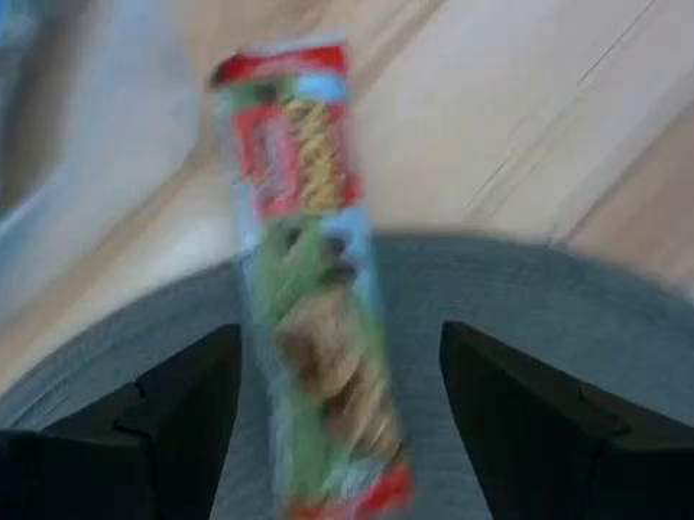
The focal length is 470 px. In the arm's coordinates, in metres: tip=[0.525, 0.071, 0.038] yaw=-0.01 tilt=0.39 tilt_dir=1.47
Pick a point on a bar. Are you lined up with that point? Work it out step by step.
Bar: pixel (314, 275)
Going straight down, the gripper lands at: (338, 337)
Error right in the image ≈ -0.006 m
Error up in the image ≈ 0.017 m
Image right, in the arm's axes = (cos(yaw), sin(yaw)) = (cos(-0.01), sin(-0.01)) = (1.000, -0.010)
Image up, in the arm's axes = (-sin(yaw), cos(yaw)) = (0.010, 1.000)
Move = error right * image right + error up * image up = -0.006 * (1.000, -0.010) + 0.017 * (0.010, 1.000) = (-0.006, 0.017) m
New position = tip + move = (0.525, 0.071) + (-0.006, 0.017) = (0.519, 0.088) m
Length of the move = sqrt((-0.006)^2 + 0.017^2) = 0.018 m
Lined up (within 0.02 m)? 0.018 < 0.02, so yes
